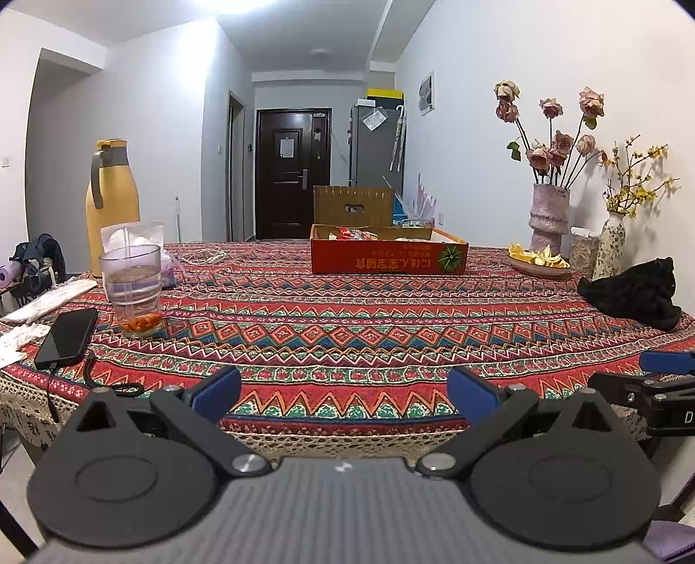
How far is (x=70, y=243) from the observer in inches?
104.50

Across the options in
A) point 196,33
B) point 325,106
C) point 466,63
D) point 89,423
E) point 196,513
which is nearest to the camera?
point 196,513

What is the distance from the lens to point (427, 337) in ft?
1.245

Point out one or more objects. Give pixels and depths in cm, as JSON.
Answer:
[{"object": "low red cardboard box", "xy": [386, 258], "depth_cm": 62.7}]

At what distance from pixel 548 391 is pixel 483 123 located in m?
1.594

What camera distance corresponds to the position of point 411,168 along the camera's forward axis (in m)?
2.896

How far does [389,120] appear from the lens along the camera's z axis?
2993 mm

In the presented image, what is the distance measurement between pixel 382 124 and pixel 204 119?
1.767m

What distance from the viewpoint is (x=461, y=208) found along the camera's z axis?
181.6 centimetres

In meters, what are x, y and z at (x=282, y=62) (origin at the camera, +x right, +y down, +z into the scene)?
(-0.880, -3.140, 3.642)

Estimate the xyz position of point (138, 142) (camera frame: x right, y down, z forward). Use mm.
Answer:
(-2001, -1418, 2437)

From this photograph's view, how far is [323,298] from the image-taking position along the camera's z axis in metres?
0.503

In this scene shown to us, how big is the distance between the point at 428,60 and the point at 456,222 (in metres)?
1.463

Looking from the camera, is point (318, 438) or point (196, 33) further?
point (196, 33)

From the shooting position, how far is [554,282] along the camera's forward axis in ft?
2.060

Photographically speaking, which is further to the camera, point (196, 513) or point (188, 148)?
point (188, 148)

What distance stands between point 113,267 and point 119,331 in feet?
0.313

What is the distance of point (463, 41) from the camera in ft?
4.756
